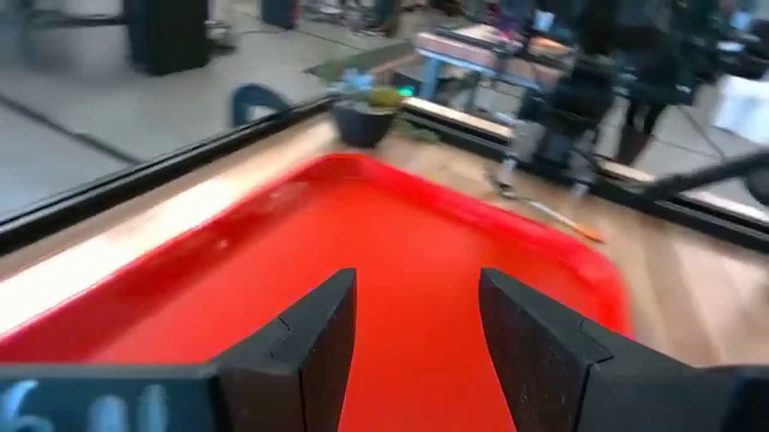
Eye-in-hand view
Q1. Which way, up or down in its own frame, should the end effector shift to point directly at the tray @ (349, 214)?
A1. down

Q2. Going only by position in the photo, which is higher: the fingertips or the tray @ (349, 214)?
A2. the tray @ (349, 214)

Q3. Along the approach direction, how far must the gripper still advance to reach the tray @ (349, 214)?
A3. approx. 29.8 centimetres

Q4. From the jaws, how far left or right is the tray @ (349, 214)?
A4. 5.2 centimetres left

